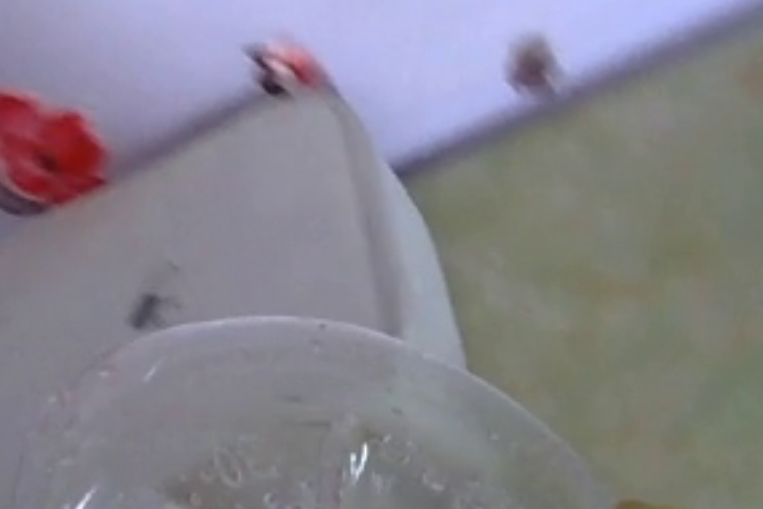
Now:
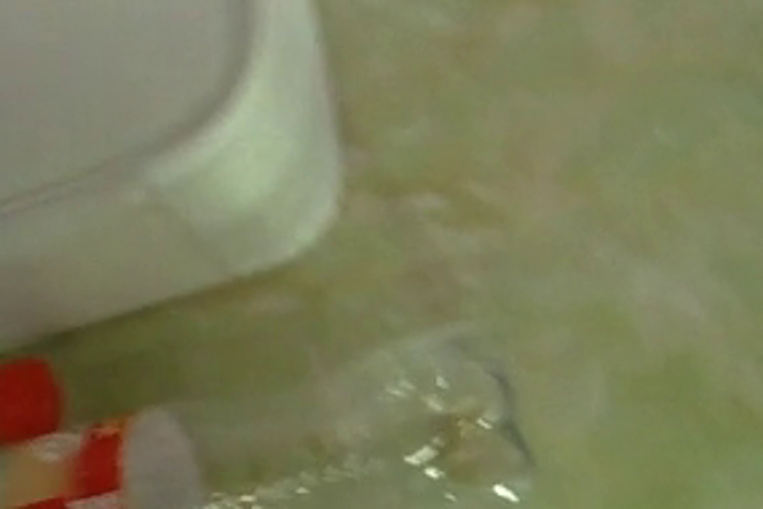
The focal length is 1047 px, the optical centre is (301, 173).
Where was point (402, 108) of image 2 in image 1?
[530, 392]
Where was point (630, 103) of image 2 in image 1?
[718, 377]
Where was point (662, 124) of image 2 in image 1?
[746, 393]
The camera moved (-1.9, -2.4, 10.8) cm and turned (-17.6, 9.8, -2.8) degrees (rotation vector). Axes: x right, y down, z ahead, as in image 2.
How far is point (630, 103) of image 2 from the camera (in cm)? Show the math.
Match in image 1: (718, 377)
Lens distortion: small
Without the rotation = (718, 377) rotated by (17.6, -9.8, 2.8) degrees = (515, 64)
Disparity in x = 515 - 630 = -115 px
Pixels from centre = 515 - 301 = 214 px
Depth = (focal length × move right - pixels from centre × move ahead) / disparity = (1047 × (-1.9) - 214 × 10.8) / (-115) = (-1989.3 - 2311.2) / (-115) = -4300.5 / (-115) = 37.4 cm
